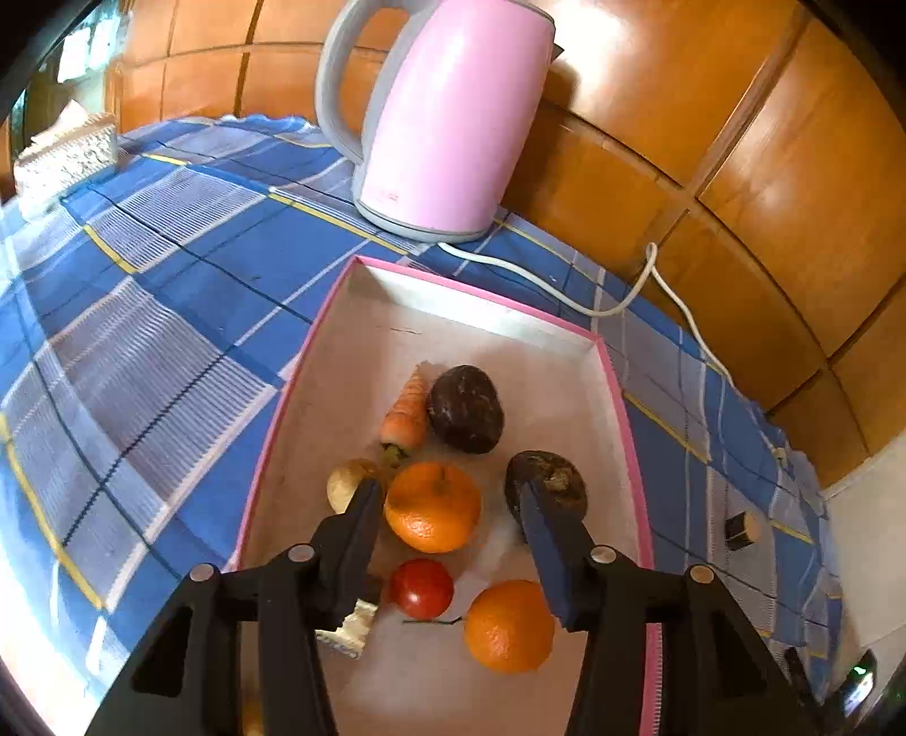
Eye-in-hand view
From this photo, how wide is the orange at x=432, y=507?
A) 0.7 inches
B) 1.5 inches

B)

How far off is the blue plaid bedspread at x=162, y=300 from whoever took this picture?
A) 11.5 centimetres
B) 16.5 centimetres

B)

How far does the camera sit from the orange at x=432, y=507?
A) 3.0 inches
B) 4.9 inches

B)

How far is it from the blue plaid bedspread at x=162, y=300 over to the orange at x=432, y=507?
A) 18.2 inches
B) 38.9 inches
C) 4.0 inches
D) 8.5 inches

D)

